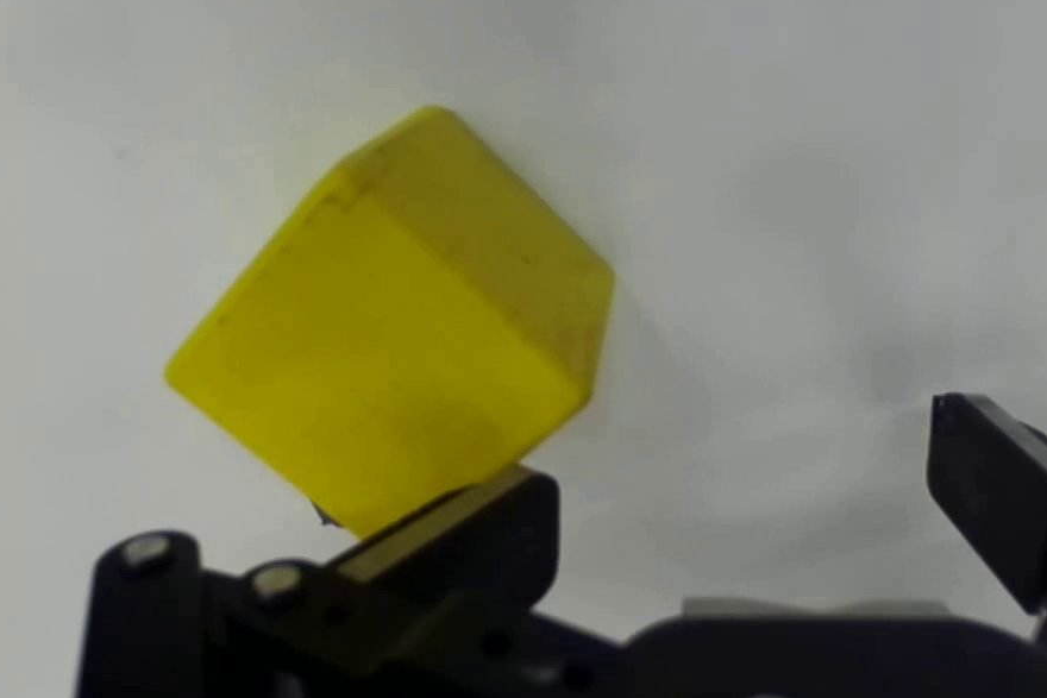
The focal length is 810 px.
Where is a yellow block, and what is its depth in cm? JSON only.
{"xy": [380, 333], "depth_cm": 12.2}
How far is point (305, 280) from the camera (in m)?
0.120
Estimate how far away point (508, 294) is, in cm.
12.4
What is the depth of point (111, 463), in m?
0.203
